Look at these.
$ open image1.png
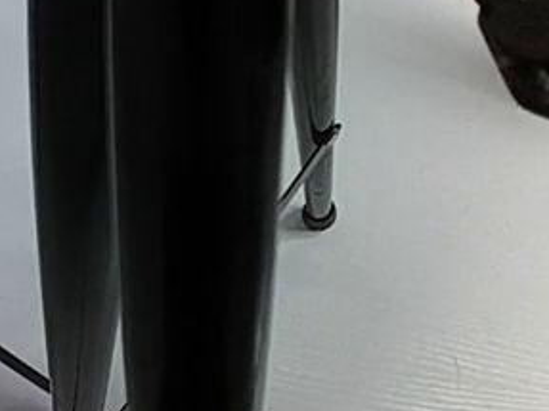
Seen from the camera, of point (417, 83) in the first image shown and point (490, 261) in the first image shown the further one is point (417, 83) in the first image shown.
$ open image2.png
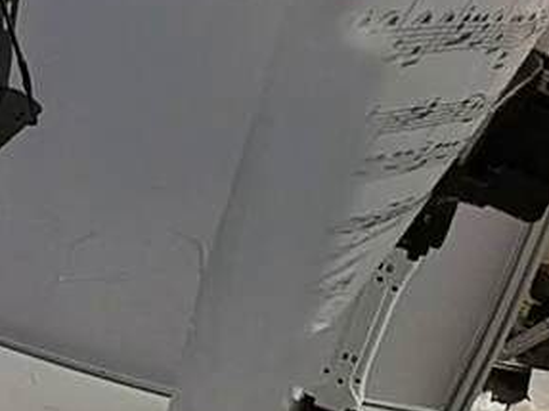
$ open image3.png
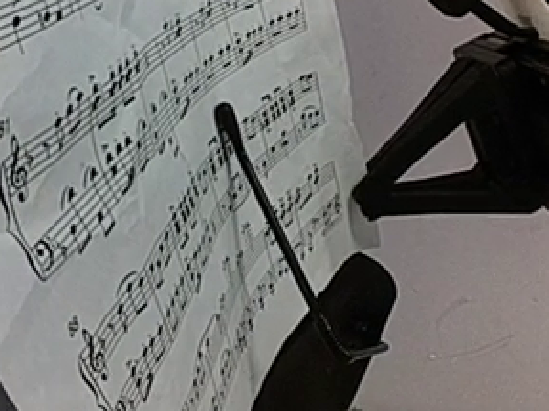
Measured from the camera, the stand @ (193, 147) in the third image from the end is 5 cm away.
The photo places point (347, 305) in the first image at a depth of 34 cm.
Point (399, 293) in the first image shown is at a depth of 35 cm.
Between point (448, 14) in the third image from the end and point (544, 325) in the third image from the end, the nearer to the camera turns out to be point (544, 325) in the third image from the end.
